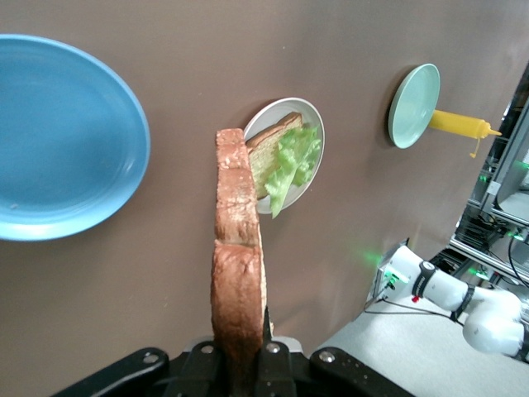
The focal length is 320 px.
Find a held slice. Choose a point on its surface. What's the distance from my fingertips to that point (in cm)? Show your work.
Where the fingertips would meet: pixel (247, 323), depth: about 16.4 cm
Held slice: pixel (238, 274), depth: about 11.5 cm
Forward = object depth - fingertip depth = 11.5 - 16.4 = -4.9 cm
Right of the fingertips: about 0.0 cm
Down from the fingertips: about -3.6 cm
Total distance = sqrt(forward^2 + right^2 + down^2) = sqrt((-4.9)^2 + 0.0^2 + (-3.6)^2) = 6.1 cm
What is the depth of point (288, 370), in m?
0.101
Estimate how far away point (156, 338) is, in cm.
55.1
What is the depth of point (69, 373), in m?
0.462
